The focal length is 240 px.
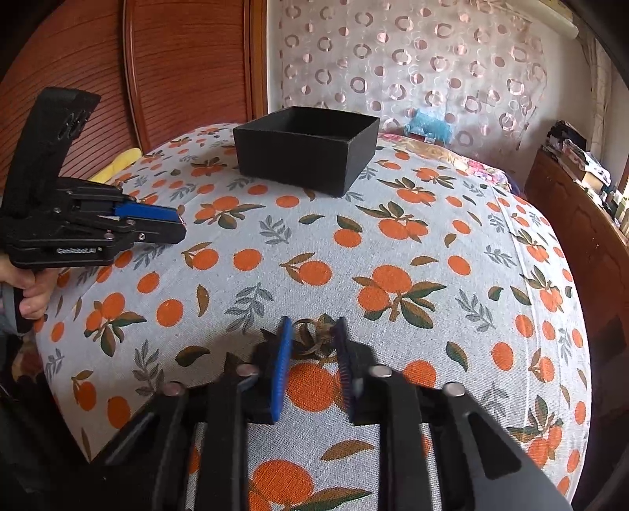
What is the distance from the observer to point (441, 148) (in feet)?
3.638

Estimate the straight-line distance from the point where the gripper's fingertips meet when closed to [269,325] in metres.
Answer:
0.027

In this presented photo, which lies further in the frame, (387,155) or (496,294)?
(387,155)

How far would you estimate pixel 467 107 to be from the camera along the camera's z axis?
1306 mm

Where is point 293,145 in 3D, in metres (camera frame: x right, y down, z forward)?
(-0.018, -0.110, 0.204)

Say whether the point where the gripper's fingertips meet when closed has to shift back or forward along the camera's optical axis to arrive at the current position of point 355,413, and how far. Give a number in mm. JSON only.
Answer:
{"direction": "back", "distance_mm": 64}

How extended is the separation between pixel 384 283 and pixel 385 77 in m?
2.058

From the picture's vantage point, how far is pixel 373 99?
1.624 meters

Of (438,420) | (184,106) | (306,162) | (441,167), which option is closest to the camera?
(438,420)

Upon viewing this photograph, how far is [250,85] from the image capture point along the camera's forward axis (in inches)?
41.69

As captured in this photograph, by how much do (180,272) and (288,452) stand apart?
139 mm

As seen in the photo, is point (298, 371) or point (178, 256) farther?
point (178, 256)

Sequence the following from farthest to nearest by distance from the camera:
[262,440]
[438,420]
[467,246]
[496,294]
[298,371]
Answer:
[467,246] → [496,294] → [298,371] → [262,440] → [438,420]

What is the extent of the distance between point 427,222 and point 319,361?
15.9 centimetres

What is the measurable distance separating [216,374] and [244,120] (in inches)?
56.13

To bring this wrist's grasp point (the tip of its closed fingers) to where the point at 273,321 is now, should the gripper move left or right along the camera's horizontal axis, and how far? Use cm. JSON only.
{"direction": "left", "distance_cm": 2.4}

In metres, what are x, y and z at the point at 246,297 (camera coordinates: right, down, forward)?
(-0.042, 0.020, 0.148)

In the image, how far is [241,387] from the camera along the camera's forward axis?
69 millimetres

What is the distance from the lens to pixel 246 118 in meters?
1.180

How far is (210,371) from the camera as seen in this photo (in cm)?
11.5

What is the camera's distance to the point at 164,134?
2.497 feet

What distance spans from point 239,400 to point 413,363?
0.098m

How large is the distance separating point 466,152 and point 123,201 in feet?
7.130

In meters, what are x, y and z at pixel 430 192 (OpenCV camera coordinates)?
(0.133, -0.083, 0.244)

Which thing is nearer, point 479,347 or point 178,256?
point 479,347

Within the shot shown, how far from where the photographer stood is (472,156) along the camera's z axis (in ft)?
5.024

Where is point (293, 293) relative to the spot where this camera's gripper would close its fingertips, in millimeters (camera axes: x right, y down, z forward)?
(-13, -19, 22)
